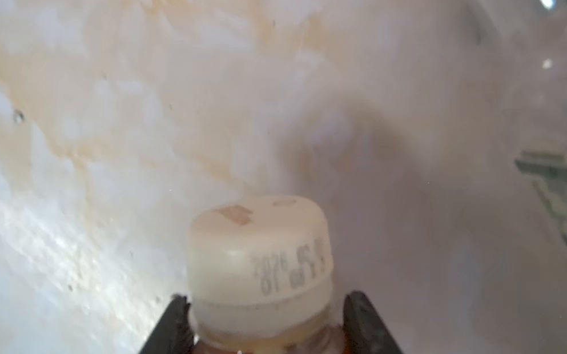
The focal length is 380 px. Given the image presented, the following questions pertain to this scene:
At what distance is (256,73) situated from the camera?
13.3cm

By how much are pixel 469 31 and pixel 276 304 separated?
117 mm

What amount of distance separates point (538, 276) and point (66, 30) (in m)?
0.187

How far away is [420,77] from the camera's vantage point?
0.452 ft

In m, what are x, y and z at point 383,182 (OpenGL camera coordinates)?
(0.036, -0.001, -0.142)

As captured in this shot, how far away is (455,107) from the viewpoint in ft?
0.459

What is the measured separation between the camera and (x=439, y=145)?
0.141m

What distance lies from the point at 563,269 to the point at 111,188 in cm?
16.3

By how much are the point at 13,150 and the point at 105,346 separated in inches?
2.79

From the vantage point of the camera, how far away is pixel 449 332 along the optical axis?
0.150 meters

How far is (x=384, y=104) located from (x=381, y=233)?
0.140 feet

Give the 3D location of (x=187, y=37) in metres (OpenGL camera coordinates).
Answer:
(-0.035, 0.047, -0.130)

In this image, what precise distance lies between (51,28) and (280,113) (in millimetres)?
86

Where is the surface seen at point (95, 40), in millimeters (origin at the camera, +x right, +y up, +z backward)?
(-67, 45, -128)

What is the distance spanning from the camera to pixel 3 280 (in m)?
0.137

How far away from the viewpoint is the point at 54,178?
134mm

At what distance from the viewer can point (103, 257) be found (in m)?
0.138

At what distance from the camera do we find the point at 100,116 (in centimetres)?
13.2
